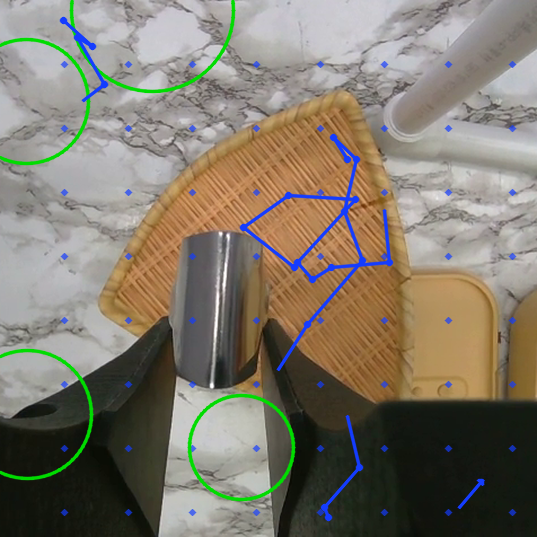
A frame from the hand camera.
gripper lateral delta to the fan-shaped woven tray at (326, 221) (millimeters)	73 to the right
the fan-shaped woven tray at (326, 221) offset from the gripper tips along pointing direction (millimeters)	162
